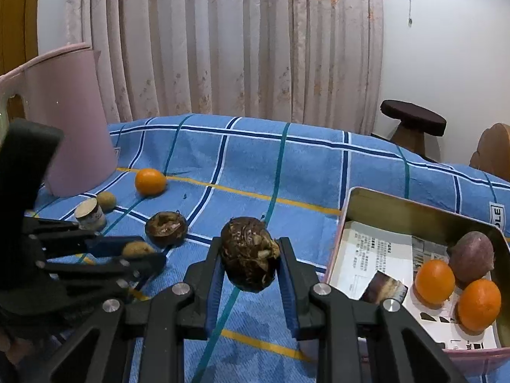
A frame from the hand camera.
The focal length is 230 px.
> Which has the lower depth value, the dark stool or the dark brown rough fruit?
Of the dark stool and the dark brown rough fruit, the shallower in depth is the dark brown rough fruit.
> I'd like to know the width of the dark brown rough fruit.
To fit around the dark brown rough fruit, the fingers should spread 2.7 centimetres.
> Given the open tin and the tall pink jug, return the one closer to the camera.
Between the open tin and the tall pink jug, the one more in the foreground is the open tin.
